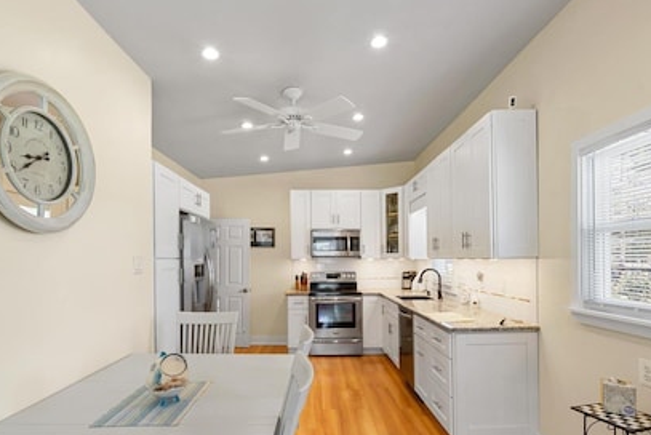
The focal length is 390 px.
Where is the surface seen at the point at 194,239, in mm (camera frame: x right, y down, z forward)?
(-1244, 226, 3682)

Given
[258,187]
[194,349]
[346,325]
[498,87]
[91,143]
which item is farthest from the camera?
[258,187]

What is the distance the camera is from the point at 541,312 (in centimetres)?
270

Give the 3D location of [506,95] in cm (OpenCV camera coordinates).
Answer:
(148, -98, 330)

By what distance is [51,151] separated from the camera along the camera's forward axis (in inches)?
73.1

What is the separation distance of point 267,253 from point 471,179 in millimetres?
3822

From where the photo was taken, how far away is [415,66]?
312 cm

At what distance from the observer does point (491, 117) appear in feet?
9.45

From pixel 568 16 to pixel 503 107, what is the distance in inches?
35.5

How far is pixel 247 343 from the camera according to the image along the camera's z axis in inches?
235

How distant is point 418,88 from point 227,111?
175cm

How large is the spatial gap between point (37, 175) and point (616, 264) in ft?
9.57

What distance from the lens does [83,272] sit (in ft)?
6.91

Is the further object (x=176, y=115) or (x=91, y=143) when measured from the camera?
(x=176, y=115)

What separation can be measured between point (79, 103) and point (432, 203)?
3.24 metres

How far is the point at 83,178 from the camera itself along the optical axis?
2.05 m

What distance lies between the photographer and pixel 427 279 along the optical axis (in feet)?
17.6

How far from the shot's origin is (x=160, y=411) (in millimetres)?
1479

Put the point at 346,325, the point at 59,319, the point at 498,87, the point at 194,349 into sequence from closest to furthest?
the point at 59,319
the point at 194,349
the point at 498,87
the point at 346,325

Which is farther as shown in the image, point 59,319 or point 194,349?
point 194,349

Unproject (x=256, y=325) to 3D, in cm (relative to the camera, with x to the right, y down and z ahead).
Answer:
(-110, 176, 609)

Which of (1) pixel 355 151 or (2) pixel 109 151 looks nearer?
(2) pixel 109 151

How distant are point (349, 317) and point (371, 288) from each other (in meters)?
0.84
